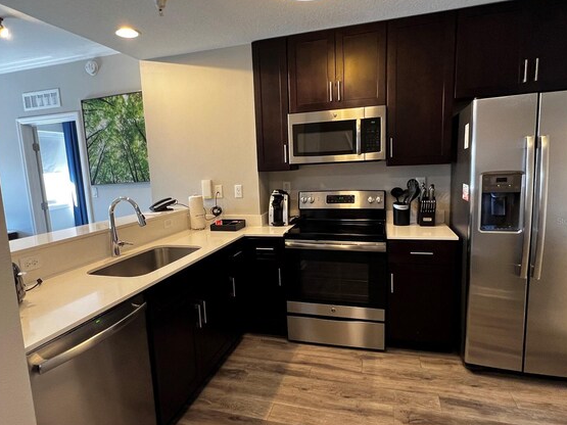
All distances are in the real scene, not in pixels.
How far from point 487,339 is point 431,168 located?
133 centimetres

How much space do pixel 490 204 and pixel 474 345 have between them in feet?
2.98

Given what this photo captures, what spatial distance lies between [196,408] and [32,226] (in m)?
3.97

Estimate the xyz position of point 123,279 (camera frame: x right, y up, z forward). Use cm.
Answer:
(-78, -33, 168)

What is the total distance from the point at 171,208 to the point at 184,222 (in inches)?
6.4

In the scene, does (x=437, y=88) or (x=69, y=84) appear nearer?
(x=437, y=88)

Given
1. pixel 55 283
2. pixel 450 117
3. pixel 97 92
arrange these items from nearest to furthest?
1. pixel 55 283
2. pixel 450 117
3. pixel 97 92

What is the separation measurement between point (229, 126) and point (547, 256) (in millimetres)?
2415

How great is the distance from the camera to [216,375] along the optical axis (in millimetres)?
2331

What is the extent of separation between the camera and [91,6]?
6.82ft

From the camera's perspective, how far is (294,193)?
3.25 metres

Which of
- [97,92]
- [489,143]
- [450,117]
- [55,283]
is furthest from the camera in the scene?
[97,92]

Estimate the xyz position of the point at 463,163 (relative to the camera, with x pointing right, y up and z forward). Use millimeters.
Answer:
(1189, 320, 2409)

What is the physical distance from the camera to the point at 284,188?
3281 millimetres

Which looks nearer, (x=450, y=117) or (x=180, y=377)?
(x=180, y=377)

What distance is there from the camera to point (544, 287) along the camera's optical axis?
2138mm

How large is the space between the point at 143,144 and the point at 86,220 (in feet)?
6.05

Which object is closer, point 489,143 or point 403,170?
point 489,143

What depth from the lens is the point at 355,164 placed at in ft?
10.1

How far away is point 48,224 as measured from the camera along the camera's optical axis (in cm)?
473

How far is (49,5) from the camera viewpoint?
79.9 inches

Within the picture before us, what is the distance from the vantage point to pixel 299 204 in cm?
316

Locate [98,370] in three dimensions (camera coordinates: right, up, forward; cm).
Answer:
(-72, -61, 133)
